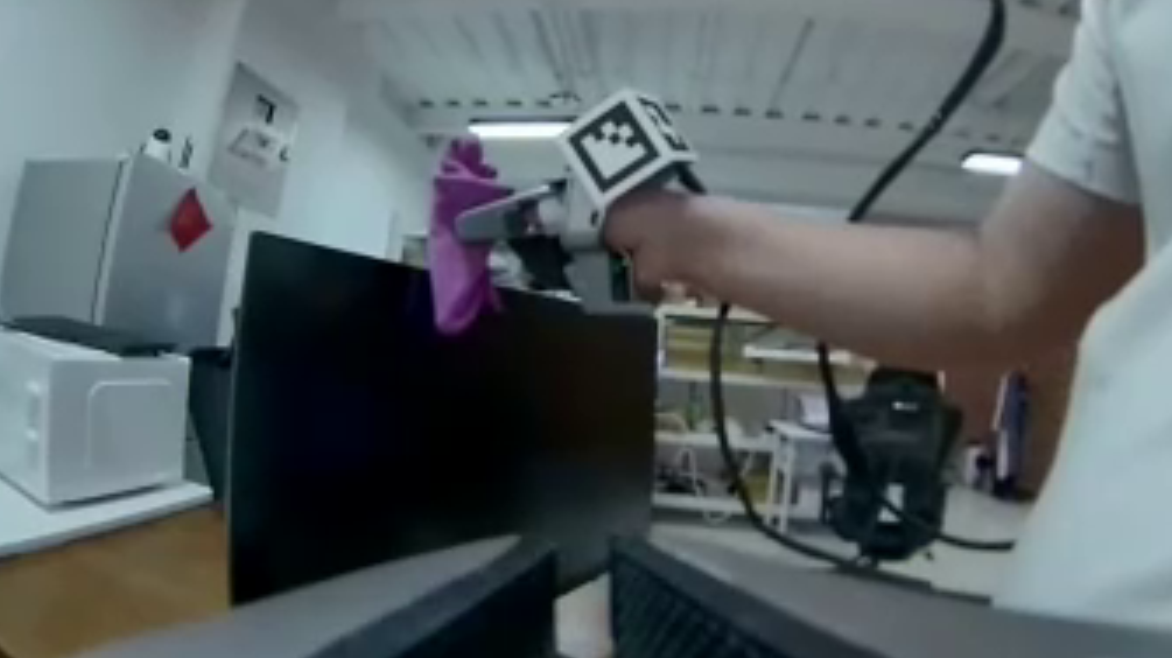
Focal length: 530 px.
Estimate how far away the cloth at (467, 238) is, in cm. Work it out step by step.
Real size ≈ 17.0 cm
Endpoints: (461, 335), (473, 143)
Size in pixels = sqrt((473 - 461)^2 + (335 - 143)^2) = 192 px
Distance from the camera = focal length * real size / size in pixels = 530 * 17.0 / 192 = 46.9 cm
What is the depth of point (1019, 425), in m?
3.236
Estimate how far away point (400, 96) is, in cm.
351.5
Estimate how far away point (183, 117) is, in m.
1.771
